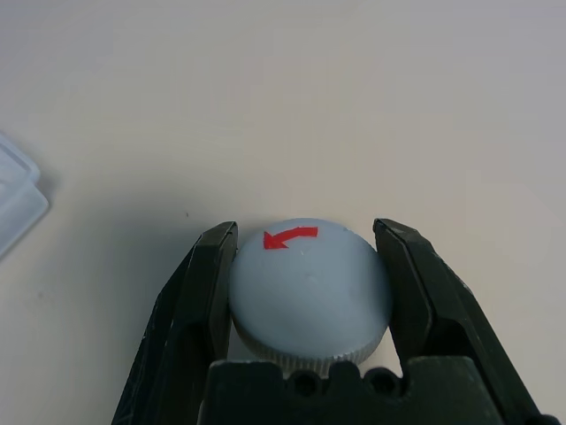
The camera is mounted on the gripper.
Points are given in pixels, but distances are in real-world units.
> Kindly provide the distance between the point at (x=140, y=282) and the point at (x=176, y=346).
roughly 8.6 centimetres
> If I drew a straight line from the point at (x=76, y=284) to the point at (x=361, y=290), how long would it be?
roughly 11.9 centimetres
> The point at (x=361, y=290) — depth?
roughly 10.2 centimetres
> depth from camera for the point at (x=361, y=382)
roughly 6.0 centimetres
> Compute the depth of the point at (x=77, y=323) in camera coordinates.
roughly 13.8 centimetres
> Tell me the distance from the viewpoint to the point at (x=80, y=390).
roughly 12.5 centimetres
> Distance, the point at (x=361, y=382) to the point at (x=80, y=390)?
roughly 11.4 centimetres
